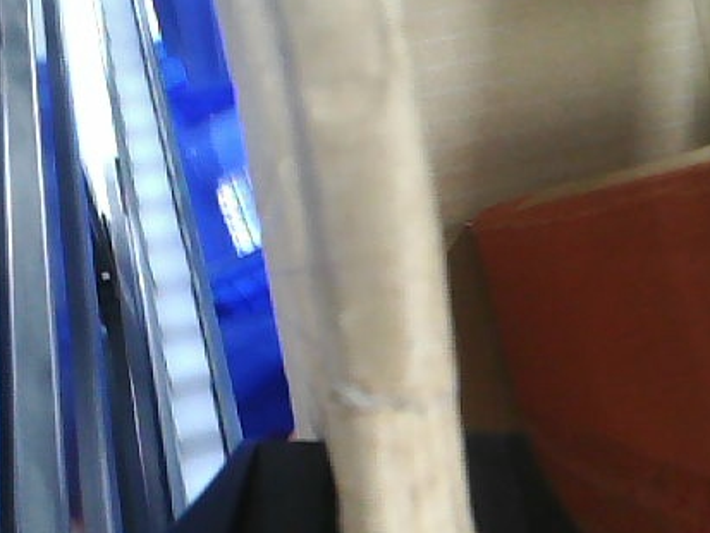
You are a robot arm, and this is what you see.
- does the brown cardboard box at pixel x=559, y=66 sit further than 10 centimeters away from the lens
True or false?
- True.
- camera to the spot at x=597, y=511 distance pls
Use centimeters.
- 24.8 centimeters.
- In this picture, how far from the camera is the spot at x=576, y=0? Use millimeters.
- 285 millimeters.
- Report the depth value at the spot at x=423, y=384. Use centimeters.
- 8.1 centimeters.
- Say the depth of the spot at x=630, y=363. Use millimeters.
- 208 millimeters.
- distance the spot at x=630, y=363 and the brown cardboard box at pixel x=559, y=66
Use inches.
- 4.6 inches.
